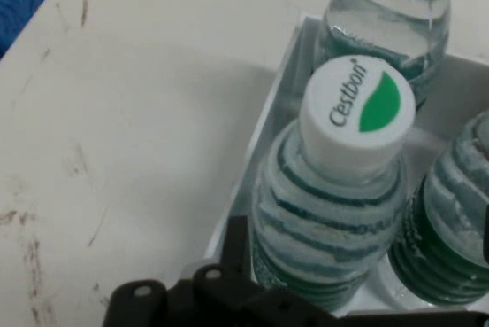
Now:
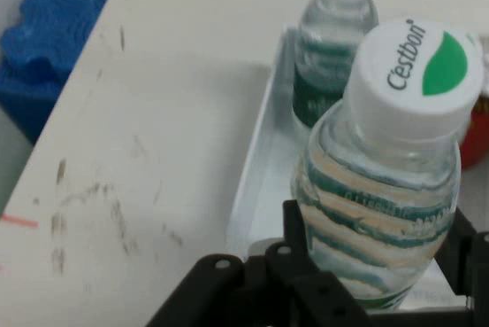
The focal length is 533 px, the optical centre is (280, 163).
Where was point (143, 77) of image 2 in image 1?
[103, 66]
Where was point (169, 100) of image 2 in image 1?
[133, 101]
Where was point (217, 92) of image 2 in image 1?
[200, 97]
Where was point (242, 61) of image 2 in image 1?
[240, 59]
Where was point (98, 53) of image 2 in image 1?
[49, 27]
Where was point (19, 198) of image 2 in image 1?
out of view
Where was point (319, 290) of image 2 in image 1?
on the gripper
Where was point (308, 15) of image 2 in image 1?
out of view
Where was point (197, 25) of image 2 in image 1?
[187, 4]
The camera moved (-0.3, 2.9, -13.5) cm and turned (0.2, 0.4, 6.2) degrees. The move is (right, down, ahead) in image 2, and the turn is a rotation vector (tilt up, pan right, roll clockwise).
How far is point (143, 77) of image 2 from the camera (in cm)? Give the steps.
In image 1: (103, 66)
Lens distortion: small
Corrected for the turn = (103, 66) rotated by (-0.2, -0.4, -6.2) degrees = (90, 88)
Shift in x = 90 - 143 = -53 px
Pixels from centre = 90 - 280 = -190 px
Depth = (focal length · move right - pixels from centre · move ahead) / shift = (533 · (-0.3) - (-190) · (-13.5)) / (-53) = (-159.9 - 2565) / (-53) = -2724.9 / (-53) = 51.4 cm
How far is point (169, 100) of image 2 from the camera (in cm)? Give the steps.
In image 1: (133, 101)
Lens distortion: small
Corrected for the turn = (133, 101) rotated by (-0.2, -0.4, -6.2) degrees = (123, 119)
Shift in x = 123 - 169 = -46 px
Pixels from centre = 123 - 280 = -157 px
Depth = (focal length · move right - pixels from centre · move ahead) / shift = (533 · (-0.3) - (-157) · (-13.5)) / (-46) = (-159.9 - 2119.5) / (-46) = -2279.4 / (-46) = 49.6 cm
